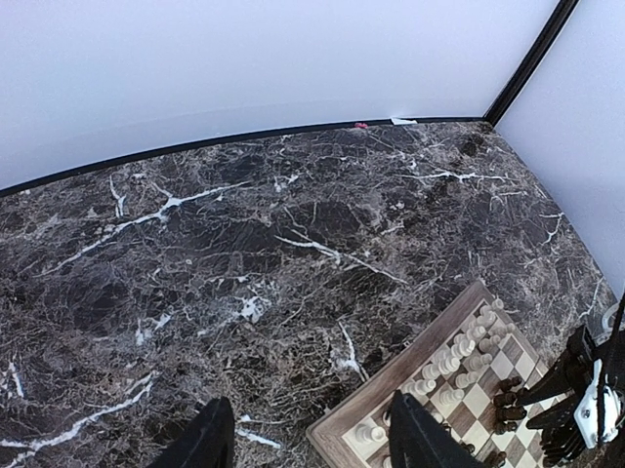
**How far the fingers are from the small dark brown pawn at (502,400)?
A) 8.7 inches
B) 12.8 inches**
B) 12.8 inches

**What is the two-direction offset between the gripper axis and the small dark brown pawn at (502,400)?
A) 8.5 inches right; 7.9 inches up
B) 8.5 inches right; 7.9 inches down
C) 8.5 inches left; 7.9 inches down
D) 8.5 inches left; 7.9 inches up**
B) 8.5 inches right; 7.9 inches down

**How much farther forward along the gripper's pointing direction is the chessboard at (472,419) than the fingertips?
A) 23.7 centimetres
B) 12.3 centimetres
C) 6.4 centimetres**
B) 12.3 centimetres

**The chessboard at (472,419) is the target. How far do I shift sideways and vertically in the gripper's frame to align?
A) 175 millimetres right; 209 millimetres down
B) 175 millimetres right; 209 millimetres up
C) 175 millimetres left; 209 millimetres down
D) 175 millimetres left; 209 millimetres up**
A) 175 millimetres right; 209 millimetres down

